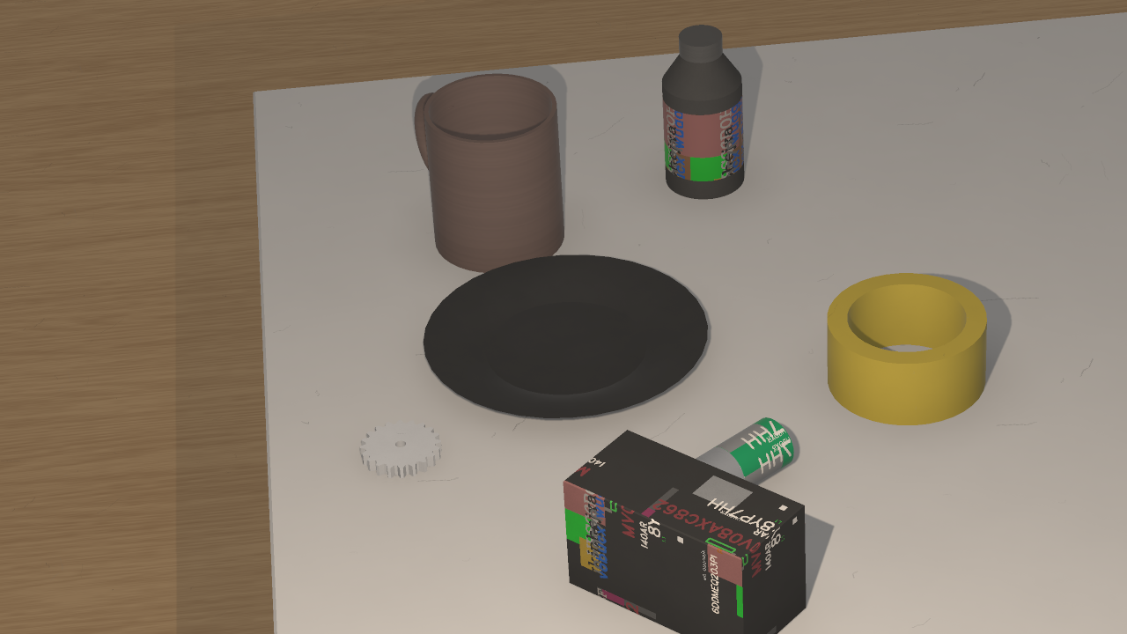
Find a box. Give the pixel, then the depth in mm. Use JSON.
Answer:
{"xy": [684, 541], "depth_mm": 2037}

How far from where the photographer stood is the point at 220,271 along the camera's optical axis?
3883mm

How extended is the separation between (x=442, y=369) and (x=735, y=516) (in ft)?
1.033

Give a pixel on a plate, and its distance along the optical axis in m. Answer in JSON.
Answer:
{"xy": [565, 336], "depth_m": 2.333}

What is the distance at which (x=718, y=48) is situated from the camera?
2.422m

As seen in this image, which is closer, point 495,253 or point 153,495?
point 495,253

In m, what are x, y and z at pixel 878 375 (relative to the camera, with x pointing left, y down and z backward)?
(-0.198, 0.037, -2.223)

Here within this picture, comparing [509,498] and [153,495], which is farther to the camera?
[153,495]

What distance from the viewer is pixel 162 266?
153.46 inches

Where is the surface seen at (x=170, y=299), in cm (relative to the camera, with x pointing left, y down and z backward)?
(42.8, -1.9, -384.3)

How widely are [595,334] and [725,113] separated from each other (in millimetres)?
203

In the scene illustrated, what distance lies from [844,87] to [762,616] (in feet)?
2.085

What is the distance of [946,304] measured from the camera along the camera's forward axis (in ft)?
7.480

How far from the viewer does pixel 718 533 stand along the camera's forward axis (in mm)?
2033

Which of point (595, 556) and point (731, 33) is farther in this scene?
point (731, 33)

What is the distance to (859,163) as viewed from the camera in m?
2.497

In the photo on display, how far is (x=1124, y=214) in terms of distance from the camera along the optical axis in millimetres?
2427

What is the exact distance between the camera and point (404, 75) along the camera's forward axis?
4.212 m

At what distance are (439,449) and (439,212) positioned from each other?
0.231 meters
